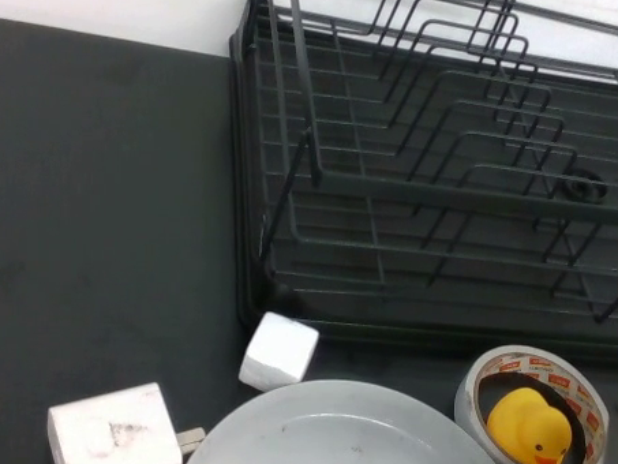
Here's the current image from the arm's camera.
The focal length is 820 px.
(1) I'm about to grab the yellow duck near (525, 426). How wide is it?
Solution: Somewhere near 49 millimetres.
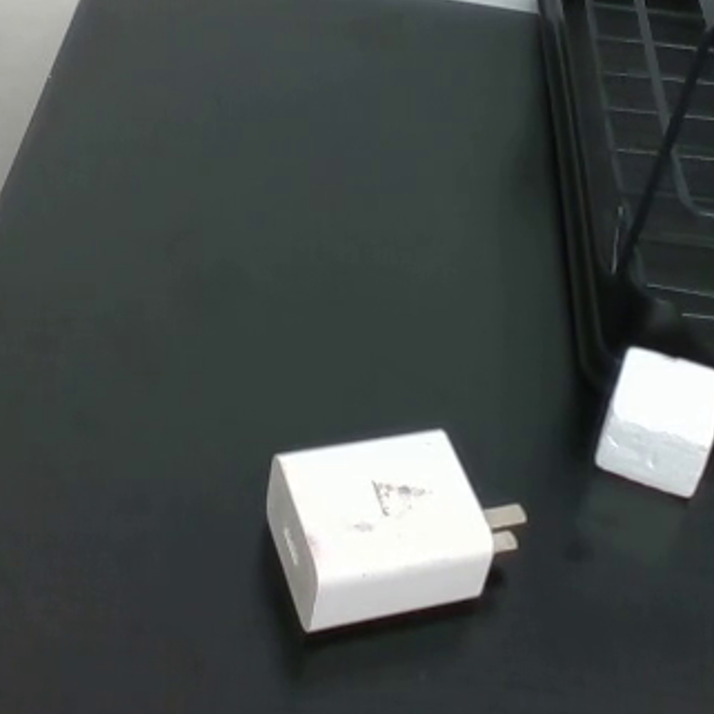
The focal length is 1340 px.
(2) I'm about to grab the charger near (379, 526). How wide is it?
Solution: Somewhere near 59 millimetres.
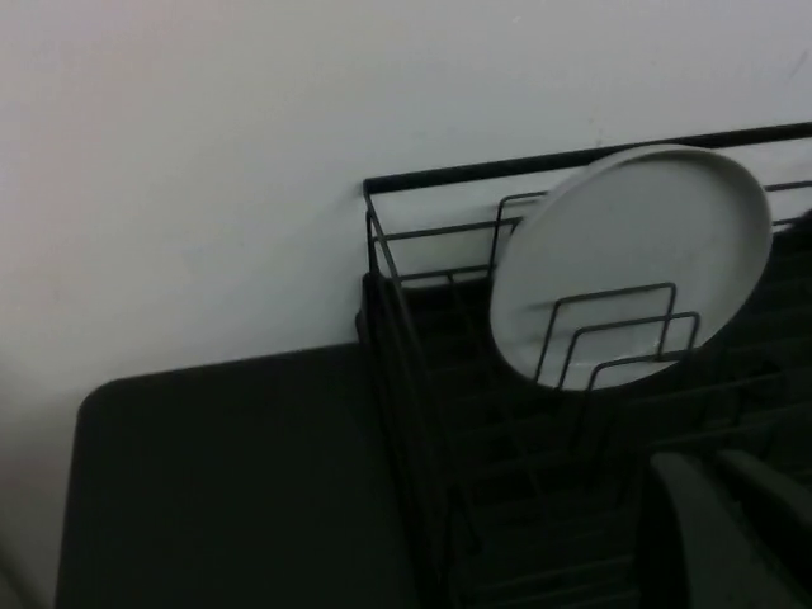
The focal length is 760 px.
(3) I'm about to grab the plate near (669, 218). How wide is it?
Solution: Somewhere near 207 millimetres.
